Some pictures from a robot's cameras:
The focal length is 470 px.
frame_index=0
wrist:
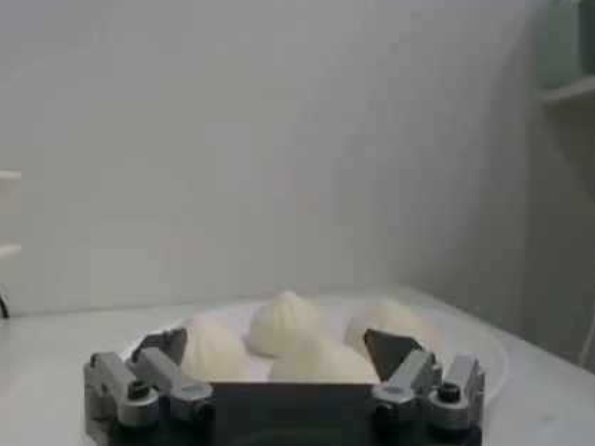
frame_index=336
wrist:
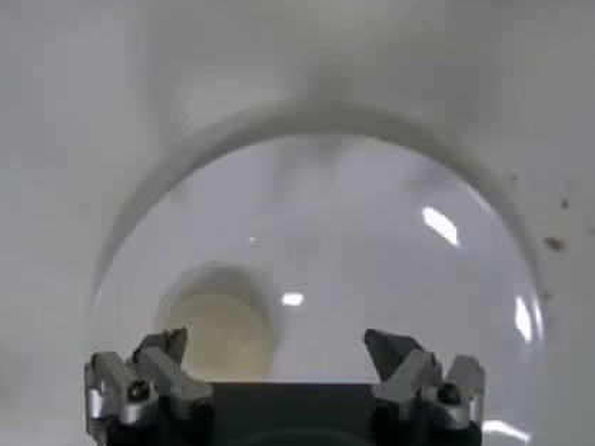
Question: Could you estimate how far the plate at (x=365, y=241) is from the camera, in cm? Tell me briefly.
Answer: Looks like 33.0 cm.

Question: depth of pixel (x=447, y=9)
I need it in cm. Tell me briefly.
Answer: I'd say 32.9 cm.

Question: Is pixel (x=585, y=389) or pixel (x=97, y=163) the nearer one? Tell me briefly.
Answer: Pixel (x=97, y=163) is closest.

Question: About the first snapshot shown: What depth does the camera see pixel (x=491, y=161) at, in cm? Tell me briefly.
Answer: It's 75.7 cm away.

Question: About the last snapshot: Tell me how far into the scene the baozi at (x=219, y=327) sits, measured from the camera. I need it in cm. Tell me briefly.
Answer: Maybe 31.9 cm.

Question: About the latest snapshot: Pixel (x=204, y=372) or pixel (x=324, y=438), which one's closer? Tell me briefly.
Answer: Pixel (x=324, y=438), by the look of it.

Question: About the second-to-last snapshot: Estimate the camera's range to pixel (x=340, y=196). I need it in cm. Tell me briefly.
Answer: That's 71.6 cm.

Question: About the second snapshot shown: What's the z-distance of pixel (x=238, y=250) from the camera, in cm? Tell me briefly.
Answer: About 31.6 cm from the camera.

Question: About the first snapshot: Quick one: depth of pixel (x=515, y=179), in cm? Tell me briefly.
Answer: About 76.9 cm from the camera.

